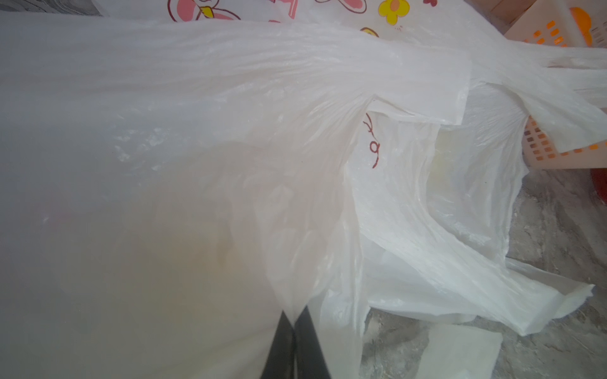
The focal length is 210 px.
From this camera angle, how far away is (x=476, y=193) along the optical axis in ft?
0.872

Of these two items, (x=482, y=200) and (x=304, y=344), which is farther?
(x=482, y=200)

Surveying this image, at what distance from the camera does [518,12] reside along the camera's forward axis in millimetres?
435

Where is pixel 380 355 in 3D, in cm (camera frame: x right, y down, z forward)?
(7.8, 14.3, 20.0)

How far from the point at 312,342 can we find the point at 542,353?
406 mm

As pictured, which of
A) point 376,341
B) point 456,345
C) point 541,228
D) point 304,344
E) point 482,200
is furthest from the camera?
point 541,228

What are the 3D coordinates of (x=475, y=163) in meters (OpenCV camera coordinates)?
(0.232, -0.037, 0.278)

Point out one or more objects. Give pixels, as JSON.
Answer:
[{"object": "thin translucent white plastic bag", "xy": [196, 131]}]

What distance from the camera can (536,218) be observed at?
0.326 m

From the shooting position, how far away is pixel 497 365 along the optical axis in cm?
24.5

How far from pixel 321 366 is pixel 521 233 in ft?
1.313

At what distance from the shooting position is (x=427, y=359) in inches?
8.45

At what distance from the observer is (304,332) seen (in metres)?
0.075

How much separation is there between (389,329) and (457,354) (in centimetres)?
9.3

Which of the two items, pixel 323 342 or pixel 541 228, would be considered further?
pixel 541 228

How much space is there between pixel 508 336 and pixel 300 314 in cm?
33.6

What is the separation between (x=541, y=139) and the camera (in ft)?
1.078

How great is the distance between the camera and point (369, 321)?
0.661 feet
